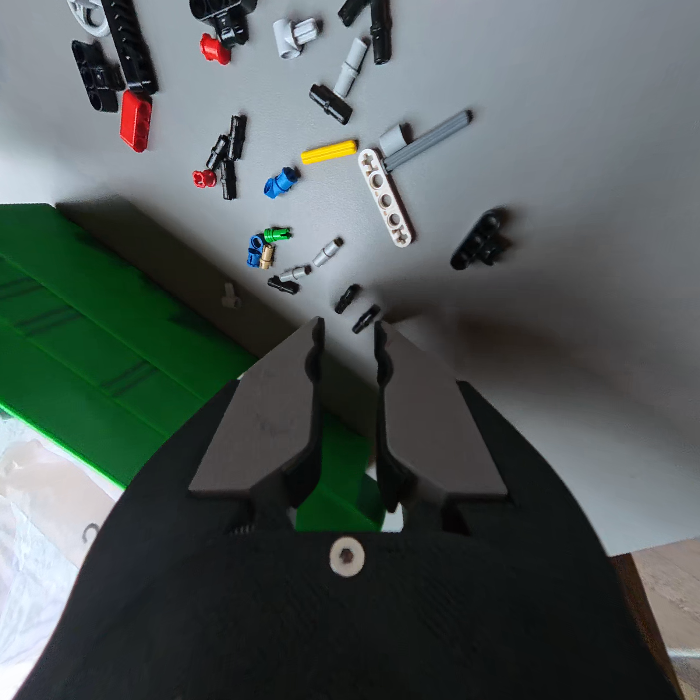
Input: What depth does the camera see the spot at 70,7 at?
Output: 12.3 cm
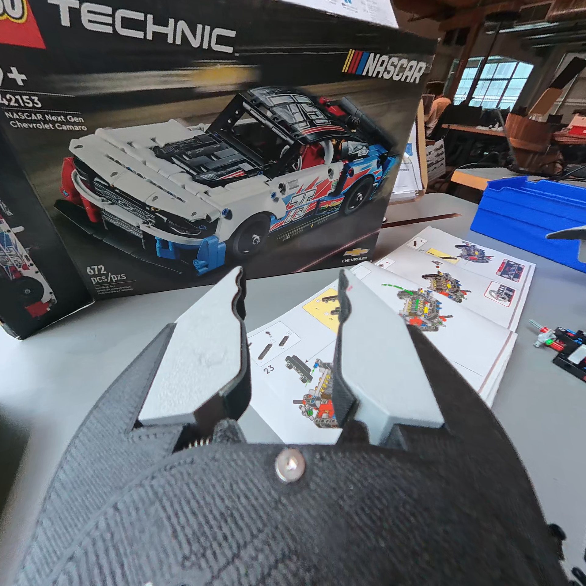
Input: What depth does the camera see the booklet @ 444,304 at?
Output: 30.7 cm
